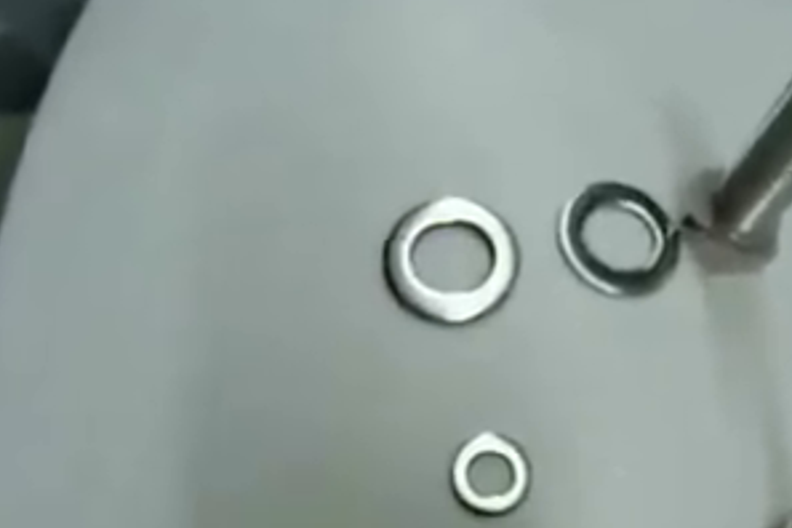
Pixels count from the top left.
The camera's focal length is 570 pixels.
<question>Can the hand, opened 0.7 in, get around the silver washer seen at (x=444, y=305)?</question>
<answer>No</answer>
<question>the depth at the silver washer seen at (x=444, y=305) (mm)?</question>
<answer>Around 143 mm</answer>
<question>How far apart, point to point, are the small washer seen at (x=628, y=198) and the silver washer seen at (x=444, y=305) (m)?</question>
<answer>Around 0.063 m</answer>
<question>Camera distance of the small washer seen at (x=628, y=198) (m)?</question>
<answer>Around 0.153 m</answer>
